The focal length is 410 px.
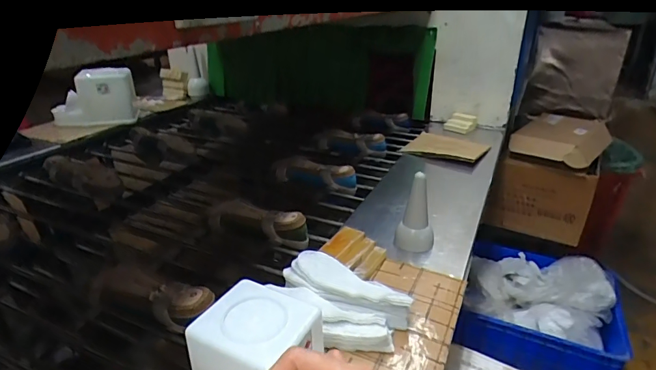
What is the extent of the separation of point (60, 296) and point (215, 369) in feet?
1.892

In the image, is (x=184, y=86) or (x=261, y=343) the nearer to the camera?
(x=261, y=343)

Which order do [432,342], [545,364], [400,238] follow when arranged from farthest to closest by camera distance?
[545,364]
[400,238]
[432,342]

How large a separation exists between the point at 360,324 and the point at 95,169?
0.837 metres

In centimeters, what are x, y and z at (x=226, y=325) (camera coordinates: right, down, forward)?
(-10.0, 13.9, 40.6)

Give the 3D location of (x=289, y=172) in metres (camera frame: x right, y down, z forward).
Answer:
(-0.097, -0.032, 1.029)

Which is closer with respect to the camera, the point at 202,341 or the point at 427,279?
the point at 202,341

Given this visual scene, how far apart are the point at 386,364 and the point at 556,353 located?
93.9cm

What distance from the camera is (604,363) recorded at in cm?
111.0

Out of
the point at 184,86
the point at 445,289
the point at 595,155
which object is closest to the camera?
the point at 445,289

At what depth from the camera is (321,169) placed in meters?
1.013

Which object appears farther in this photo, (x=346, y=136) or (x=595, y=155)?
(x=595, y=155)

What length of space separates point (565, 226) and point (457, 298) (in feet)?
3.463

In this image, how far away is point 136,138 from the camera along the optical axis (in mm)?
1269

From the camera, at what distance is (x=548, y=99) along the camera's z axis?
2.263 meters

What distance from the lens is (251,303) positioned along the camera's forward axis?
0.438 metres

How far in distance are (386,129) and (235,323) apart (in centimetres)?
125.1

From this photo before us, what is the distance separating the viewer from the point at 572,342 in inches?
45.36

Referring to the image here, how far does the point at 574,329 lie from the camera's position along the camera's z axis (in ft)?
3.931

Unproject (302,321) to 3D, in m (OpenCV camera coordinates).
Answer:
(-0.026, 0.139, 0.418)

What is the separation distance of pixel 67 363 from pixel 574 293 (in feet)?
4.558

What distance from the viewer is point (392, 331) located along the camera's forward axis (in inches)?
20.04

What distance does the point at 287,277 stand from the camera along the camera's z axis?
595mm
